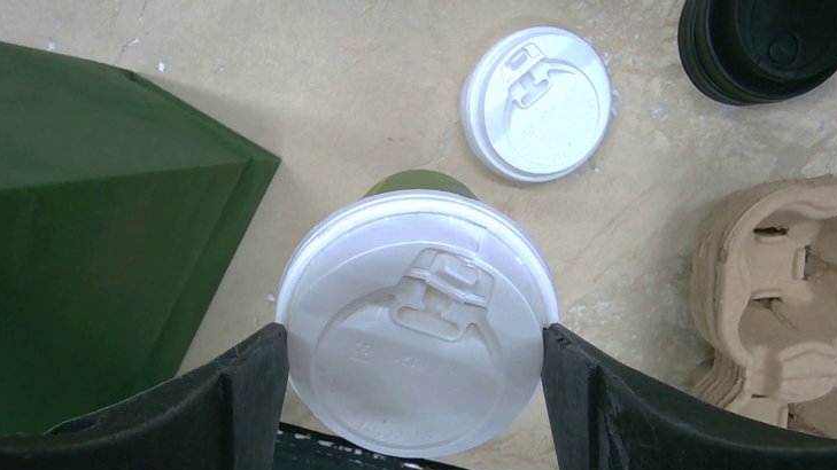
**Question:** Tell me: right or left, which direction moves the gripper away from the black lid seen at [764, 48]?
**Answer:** Left.

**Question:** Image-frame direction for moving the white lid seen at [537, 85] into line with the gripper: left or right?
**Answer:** Left.

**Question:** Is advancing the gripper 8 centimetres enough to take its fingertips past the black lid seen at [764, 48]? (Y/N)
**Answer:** N.

